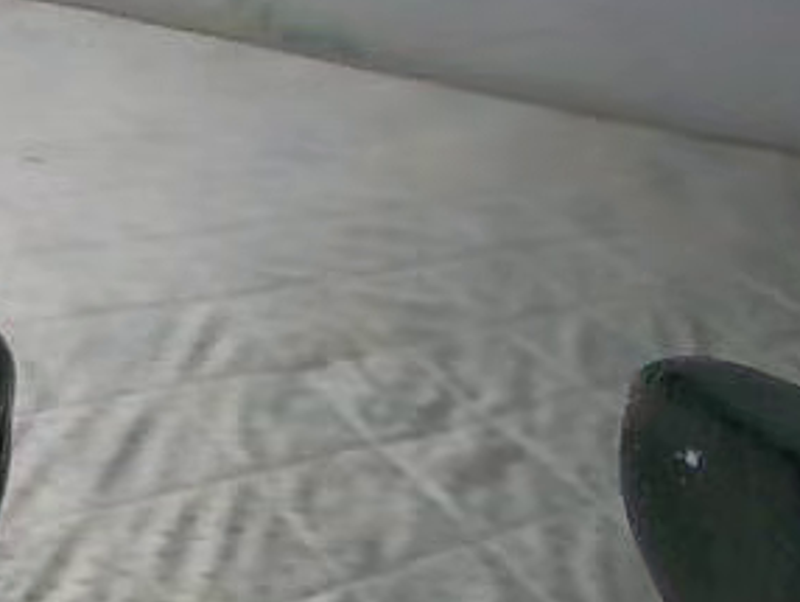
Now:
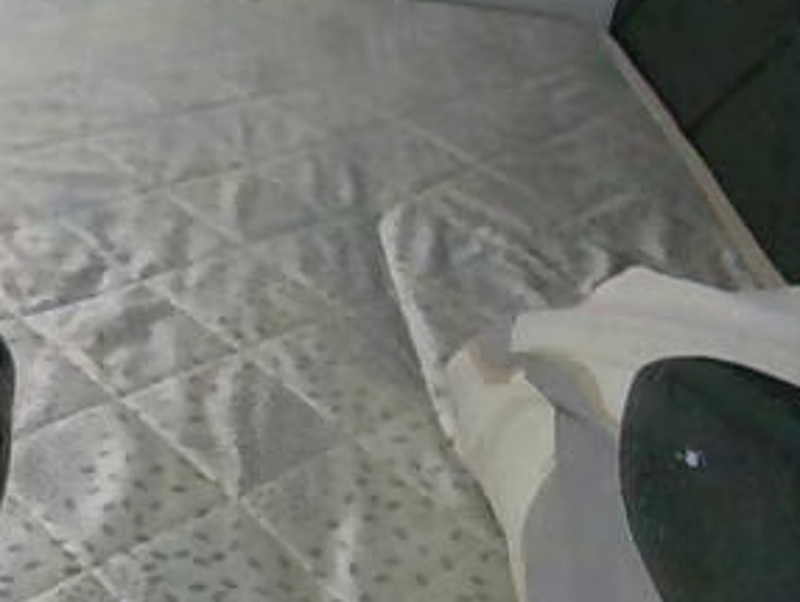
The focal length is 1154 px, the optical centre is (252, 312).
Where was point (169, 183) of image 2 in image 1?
[508, 320]
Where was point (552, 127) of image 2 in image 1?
out of view
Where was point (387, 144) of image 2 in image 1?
[726, 295]
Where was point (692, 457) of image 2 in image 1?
on the gripper
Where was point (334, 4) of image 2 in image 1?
[655, 145]
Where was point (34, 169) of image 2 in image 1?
[379, 296]
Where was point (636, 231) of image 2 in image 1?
out of view
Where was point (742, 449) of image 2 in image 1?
on the gripper
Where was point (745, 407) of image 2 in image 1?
on the gripper
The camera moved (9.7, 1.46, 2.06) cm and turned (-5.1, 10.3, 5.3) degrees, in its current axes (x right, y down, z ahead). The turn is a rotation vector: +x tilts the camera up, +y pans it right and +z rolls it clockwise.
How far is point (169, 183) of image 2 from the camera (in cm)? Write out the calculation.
Same point in image 1: (508, 320)
Lens distortion: small
Corrected for the turn = (508, 320) rotated by (5.1, -10.3, -5.3) degrees = (292, 204)
Shift in x = 292 - 169 = 123 px
Pixels from centre = 292 - 252 = 40 px
Depth = (focal length × move right - pixels from centre × move ahead) / shift = (1154 × 9.7 - 40 × 2.06) / 123 = (11193.8 - 82.4) / 123 = 11111.4 / 123 = 90.3 cm
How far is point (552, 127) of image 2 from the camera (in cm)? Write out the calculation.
Same point in image 1: out of view, so can't triangulate
Depth ≈ 109.2 cm
